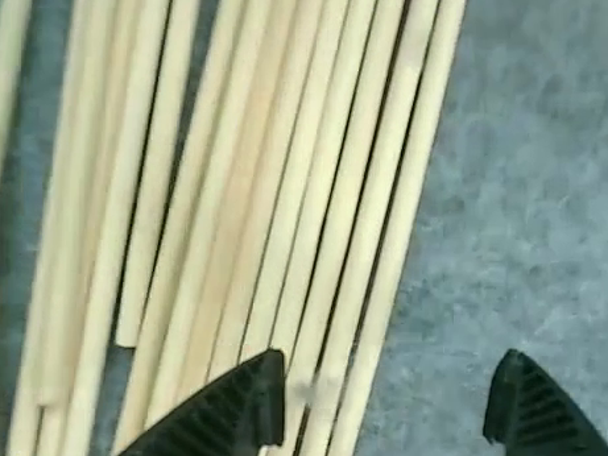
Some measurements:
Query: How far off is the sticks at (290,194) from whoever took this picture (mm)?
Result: Approx. 147 mm
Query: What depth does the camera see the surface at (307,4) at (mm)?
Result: Approx. 150 mm
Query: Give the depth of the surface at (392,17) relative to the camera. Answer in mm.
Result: Approx. 150 mm
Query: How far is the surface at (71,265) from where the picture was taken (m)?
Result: Approx. 0.146 m
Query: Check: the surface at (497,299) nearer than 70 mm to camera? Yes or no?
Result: No
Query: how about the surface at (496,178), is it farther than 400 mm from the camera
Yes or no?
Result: No
